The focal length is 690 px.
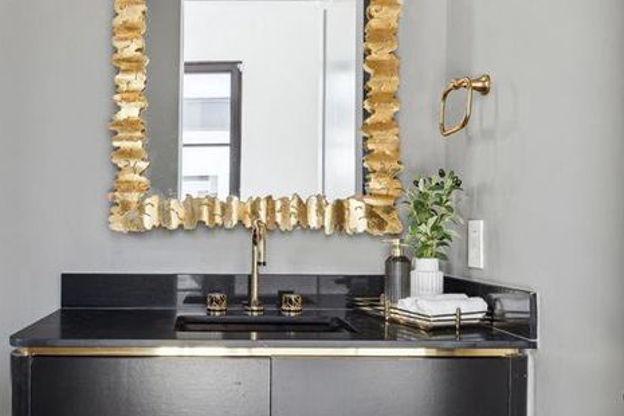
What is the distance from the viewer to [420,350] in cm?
148

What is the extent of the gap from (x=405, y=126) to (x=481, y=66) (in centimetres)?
32

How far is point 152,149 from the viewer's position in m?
1.94

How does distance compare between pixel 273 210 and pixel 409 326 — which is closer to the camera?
pixel 409 326

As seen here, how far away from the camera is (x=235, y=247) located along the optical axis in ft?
6.51

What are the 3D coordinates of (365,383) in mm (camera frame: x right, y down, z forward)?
(106, 362, 1463)

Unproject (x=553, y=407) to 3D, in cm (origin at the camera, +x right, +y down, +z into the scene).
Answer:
(47, 40, 147)

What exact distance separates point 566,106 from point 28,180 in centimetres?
138

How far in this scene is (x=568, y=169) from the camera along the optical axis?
1414 mm

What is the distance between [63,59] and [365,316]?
1.11m

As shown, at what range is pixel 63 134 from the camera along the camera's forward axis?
1909mm

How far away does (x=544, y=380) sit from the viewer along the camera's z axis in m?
1.50

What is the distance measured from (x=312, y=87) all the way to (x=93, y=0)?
68cm

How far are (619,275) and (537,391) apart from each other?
1.22ft

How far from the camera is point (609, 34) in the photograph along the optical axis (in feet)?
4.31

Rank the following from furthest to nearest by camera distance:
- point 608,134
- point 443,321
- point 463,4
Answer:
1. point 463,4
2. point 443,321
3. point 608,134

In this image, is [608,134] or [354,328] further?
[354,328]

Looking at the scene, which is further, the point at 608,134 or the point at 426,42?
the point at 426,42

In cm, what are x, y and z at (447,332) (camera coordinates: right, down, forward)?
(29, 27, 156)

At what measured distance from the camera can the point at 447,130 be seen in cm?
190

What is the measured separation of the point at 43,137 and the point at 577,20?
4.47 ft

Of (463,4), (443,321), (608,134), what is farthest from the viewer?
(463,4)

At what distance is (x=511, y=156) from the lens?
5.34ft
